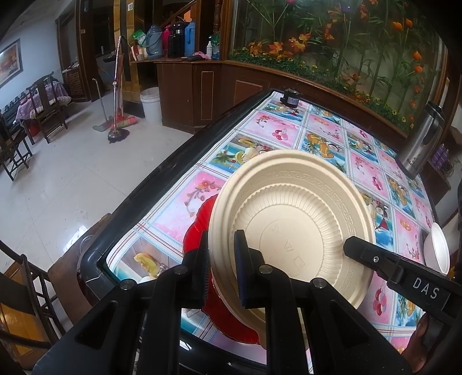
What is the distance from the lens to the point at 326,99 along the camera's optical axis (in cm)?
102.1

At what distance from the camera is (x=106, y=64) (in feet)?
8.208

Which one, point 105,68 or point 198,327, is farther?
point 105,68

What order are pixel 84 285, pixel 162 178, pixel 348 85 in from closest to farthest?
pixel 84 285, pixel 162 178, pixel 348 85

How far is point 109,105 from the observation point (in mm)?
2194

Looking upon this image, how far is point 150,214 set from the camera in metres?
0.239

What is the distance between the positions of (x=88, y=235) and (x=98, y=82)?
3528 millimetres

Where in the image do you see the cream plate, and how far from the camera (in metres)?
(292, 228), 0.153 metres

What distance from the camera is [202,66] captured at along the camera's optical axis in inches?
46.94

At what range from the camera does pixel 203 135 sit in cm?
37.5

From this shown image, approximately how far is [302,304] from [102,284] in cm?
21.7

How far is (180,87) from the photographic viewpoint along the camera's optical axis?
1.351 metres

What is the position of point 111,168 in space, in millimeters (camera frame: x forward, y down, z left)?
(1327, -183, 963)

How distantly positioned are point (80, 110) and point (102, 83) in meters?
0.816

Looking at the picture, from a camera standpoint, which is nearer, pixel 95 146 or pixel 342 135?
pixel 342 135

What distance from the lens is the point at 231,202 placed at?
114 millimetres

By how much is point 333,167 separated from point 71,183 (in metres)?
1.810

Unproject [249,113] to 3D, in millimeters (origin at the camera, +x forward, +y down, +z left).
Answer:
(468, -214, -78)
